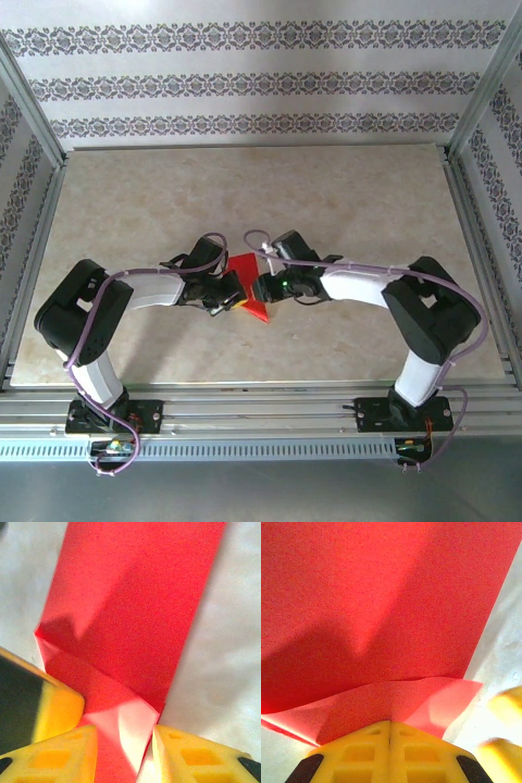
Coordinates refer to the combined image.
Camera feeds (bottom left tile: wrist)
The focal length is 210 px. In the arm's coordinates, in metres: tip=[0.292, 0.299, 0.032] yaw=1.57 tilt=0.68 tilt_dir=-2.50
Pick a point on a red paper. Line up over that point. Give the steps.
Red paper: pixel (129, 603)
Going straight down, the gripper lands at: (143, 724)
Offset right in the picture ≈ -0.007 m
Offset up in the picture ≈ 0.066 m
Picture right, in the arm's axes = (cos(yaw), sin(yaw)) = (cos(1.57), sin(1.57)) = (0.001, 1.000)
Picture up, in the arm's axes = (-sin(yaw), cos(yaw)) = (-1.000, 0.001)
Move = offset right × picture right + offset up × picture up = -0.007 × (0.001, 1.000) + 0.066 × (-1.000, 0.001) = (-0.066, -0.007) m
Target = tip + move = (0.292, 0.299) + (-0.066, -0.007) = (0.226, 0.292) m
Distance to move = √((-0.066)² + (-0.007)²) = 0.066 m
Already lined up (within 0.02 m)? 0.066 ≥ 0.02, so no
